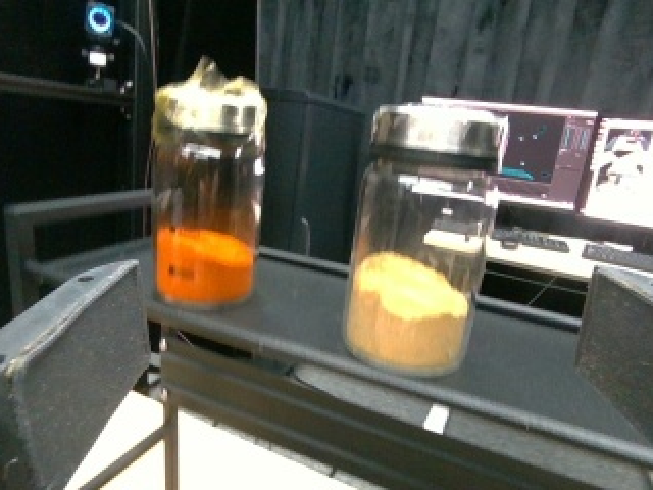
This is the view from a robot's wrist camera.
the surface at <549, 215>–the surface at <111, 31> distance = 1.53 meters
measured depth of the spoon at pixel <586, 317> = not in frame
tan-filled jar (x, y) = <419, 246>
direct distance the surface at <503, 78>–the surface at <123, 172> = 1.37 meters
